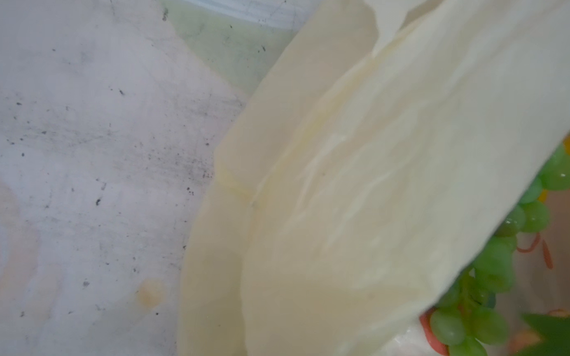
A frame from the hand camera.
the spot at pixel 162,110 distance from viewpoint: 15.5 centimeters
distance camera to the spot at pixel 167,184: 14.5 centimeters
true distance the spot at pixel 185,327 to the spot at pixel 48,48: 15.1 centimeters
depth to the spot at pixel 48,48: 14.8 centimeters
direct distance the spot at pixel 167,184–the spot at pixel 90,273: 5.2 centimeters
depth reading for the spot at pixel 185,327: 13.1 centimeters
